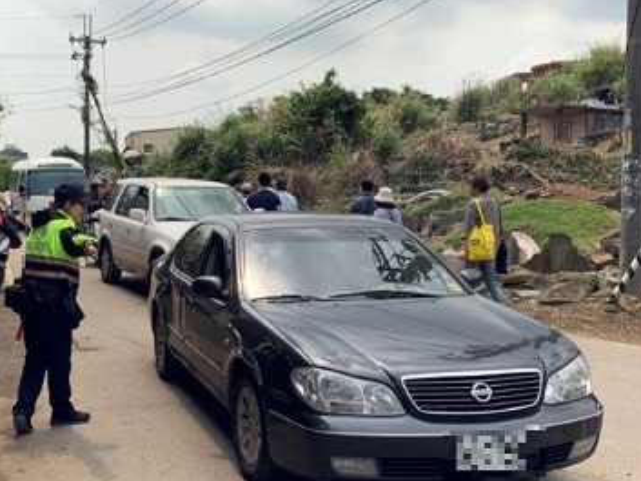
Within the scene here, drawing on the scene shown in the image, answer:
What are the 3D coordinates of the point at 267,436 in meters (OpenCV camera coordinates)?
(-0.28, 1.04, 4.88)

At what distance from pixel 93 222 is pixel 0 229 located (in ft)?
7.91

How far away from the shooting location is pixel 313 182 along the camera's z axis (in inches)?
1050

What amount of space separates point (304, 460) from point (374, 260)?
196 cm

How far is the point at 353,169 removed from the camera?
26457 millimetres

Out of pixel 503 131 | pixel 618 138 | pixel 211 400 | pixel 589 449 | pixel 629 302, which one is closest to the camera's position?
pixel 589 449

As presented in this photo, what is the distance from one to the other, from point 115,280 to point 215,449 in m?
8.84

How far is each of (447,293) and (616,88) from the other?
2856 cm

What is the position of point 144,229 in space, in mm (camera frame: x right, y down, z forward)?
(-2373, -148, 12297)

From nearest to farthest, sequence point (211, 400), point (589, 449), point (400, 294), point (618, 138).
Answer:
point (589, 449), point (400, 294), point (211, 400), point (618, 138)

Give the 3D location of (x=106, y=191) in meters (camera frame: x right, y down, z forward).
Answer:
(-5.16, -1.18, 21.92)

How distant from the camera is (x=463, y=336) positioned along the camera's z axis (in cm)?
505

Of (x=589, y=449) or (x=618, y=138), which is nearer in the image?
(x=589, y=449)

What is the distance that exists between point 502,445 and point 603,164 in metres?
20.4

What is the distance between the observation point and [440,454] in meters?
4.45

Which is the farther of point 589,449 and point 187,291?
point 187,291

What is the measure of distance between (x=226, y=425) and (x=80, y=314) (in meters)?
1.30

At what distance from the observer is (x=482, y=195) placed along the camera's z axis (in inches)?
430

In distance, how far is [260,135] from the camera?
31045 millimetres

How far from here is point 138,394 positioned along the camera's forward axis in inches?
290

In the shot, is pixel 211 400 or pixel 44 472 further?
pixel 211 400

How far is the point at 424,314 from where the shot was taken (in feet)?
17.8

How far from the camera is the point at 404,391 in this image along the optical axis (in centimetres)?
453
